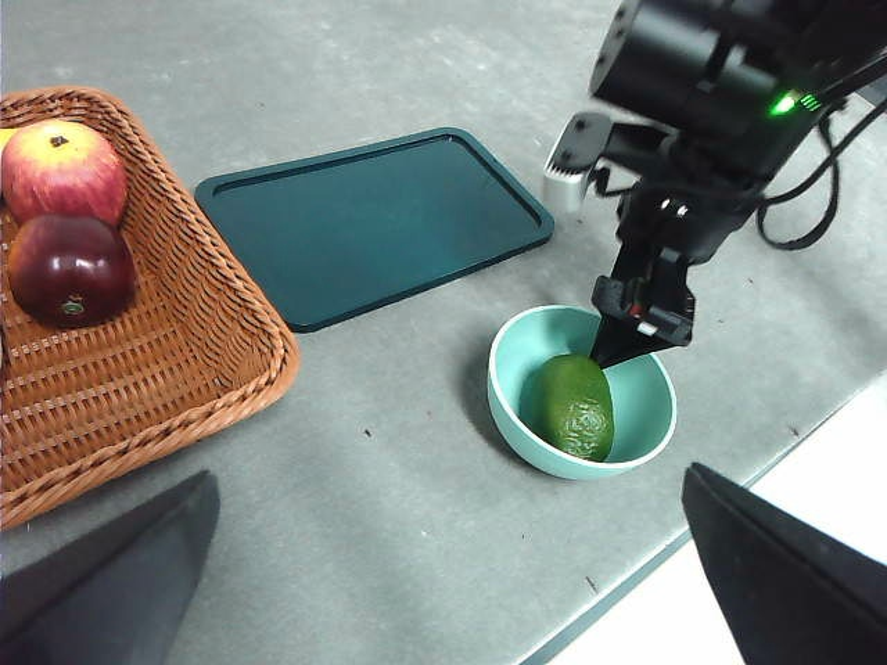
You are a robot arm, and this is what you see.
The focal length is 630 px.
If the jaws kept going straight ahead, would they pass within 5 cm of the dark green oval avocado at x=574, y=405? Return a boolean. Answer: false
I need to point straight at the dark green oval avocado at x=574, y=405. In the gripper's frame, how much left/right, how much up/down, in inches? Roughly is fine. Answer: right 3, down 4
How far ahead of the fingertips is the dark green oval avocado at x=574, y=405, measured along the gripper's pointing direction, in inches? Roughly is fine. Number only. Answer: 9
